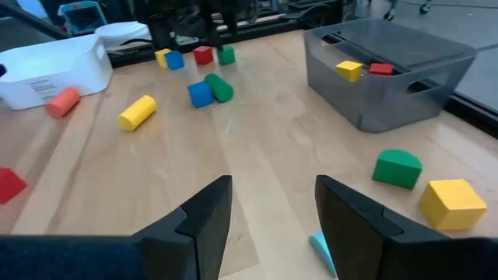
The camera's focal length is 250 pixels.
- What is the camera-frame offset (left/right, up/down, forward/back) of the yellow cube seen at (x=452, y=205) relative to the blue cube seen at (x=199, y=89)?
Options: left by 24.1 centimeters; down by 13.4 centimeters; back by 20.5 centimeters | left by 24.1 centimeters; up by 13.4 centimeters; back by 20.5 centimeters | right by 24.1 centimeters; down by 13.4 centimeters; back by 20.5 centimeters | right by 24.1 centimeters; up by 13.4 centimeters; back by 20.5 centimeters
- right by 24.1 centimeters; down by 13.4 centimeters; back by 20.5 centimeters
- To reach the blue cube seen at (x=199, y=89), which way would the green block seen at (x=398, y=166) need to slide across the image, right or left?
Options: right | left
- left
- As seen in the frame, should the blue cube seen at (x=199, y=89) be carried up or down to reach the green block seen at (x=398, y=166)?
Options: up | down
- down
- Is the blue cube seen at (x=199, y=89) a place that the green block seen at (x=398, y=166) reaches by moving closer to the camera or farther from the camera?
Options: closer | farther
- farther
